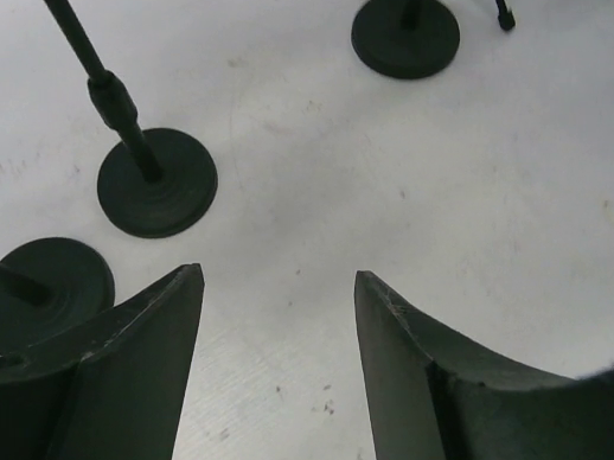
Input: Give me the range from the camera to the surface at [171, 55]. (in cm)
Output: 48.7cm
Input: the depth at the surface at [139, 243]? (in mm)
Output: 410mm
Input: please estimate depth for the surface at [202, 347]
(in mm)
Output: 380mm
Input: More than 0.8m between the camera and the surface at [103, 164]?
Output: no
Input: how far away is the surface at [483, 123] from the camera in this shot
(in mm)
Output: 469mm
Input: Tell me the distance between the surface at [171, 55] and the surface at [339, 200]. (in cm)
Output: 24.2cm
